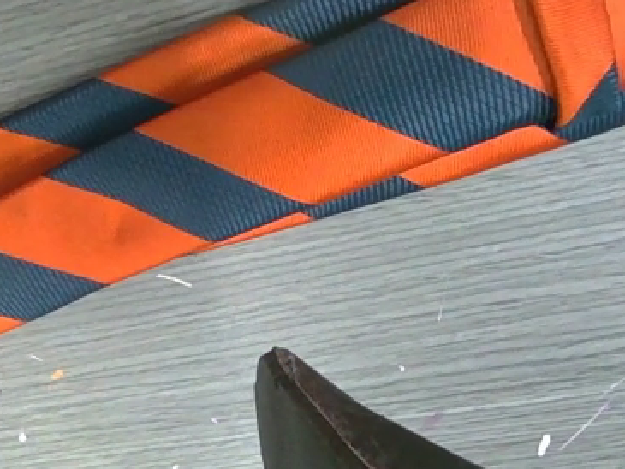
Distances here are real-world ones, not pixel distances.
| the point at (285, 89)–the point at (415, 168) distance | 0.036 meters |
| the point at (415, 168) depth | 0.180 meters |
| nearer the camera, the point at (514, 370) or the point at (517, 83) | the point at (517, 83) |
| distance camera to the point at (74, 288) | 0.182 meters |
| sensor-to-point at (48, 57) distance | 0.163 meters |
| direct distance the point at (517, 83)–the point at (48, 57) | 0.102 meters |
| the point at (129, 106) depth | 0.166 meters |
